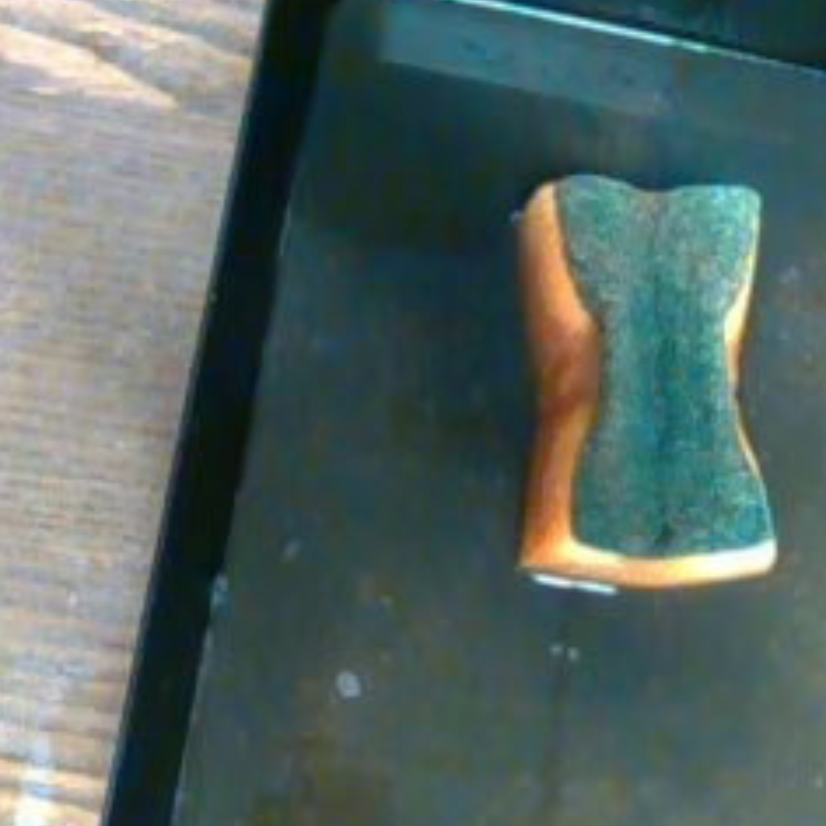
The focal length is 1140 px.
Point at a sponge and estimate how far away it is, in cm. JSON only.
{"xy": [645, 491], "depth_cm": 24.4}
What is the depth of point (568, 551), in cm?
24.4
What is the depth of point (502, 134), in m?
0.284
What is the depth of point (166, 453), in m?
0.258
